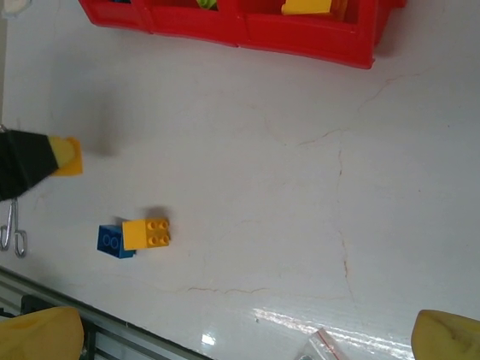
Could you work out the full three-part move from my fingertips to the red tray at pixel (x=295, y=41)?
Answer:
3.7 centimetres to the right, 6.9 centimetres up, 21.7 centimetres forward.
